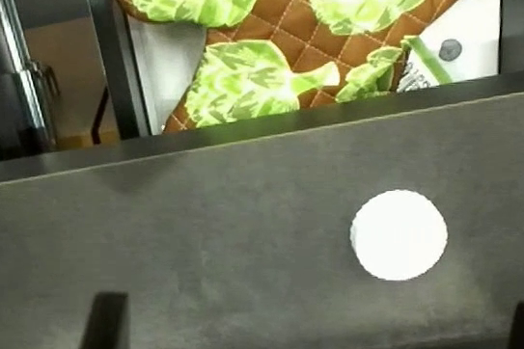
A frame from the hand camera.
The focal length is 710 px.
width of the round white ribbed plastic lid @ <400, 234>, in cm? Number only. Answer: 5.3
